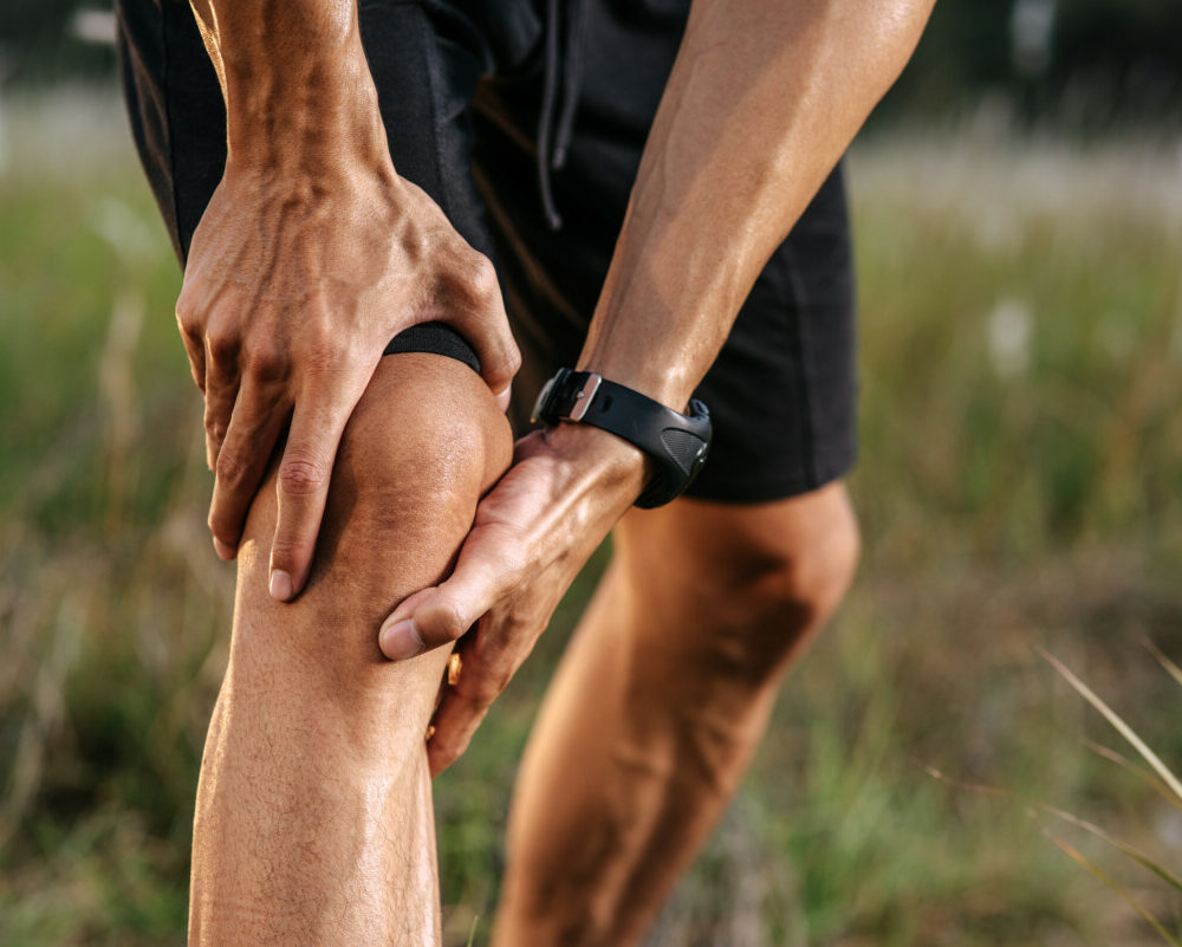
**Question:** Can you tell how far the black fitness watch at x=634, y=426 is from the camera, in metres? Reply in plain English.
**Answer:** The black fitness watch at x=634, y=426 appears at a camera distance of 0.653 metres.

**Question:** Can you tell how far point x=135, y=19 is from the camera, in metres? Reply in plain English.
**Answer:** Point x=135, y=19 appears at a camera distance of 0.657 metres.

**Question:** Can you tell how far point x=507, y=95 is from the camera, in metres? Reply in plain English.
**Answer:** Point x=507, y=95 appears at a camera distance of 0.764 metres.

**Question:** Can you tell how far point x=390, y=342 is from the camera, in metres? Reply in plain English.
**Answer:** Point x=390, y=342 appears at a camera distance of 0.609 metres.

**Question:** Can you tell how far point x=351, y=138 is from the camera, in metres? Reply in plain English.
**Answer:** Point x=351, y=138 appears at a camera distance of 0.601 metres.

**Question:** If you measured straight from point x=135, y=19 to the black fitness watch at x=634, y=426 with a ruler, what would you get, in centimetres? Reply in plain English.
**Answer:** Taking depth into account, point x=135, y=19 and the black fitness watch at x=634, y=426 are 24.9 centimetres apart.

